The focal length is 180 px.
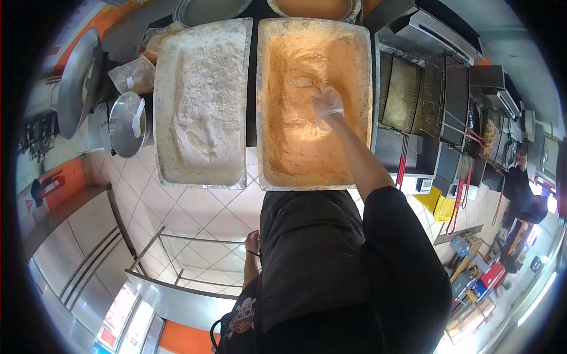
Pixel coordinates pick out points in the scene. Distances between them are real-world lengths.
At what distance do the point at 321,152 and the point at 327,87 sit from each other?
0.227m

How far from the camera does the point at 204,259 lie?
1776 mm

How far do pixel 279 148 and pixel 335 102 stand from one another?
0.801 feet

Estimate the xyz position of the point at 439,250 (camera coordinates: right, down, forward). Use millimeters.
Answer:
(2316, 1051, 2009)

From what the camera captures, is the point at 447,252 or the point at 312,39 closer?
the point at 312,39

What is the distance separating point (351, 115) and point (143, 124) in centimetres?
77.1

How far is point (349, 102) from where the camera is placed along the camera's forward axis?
0.550 m

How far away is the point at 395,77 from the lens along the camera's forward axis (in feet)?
1.800

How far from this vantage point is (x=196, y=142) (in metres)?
0.523

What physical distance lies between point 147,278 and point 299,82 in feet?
9.173

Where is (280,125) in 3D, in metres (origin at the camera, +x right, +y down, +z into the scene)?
(-0.041, -0.190, 0.569)

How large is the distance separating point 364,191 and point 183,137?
59.7cm

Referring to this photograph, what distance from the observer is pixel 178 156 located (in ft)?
1.862

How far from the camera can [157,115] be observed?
0.419 metres

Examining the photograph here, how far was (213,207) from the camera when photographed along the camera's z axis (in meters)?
1.572

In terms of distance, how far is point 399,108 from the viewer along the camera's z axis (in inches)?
24.02

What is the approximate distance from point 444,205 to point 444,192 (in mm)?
650

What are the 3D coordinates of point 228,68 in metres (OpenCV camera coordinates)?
(-0.212, -0.384, 0.485)

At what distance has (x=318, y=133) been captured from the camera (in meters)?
0.580
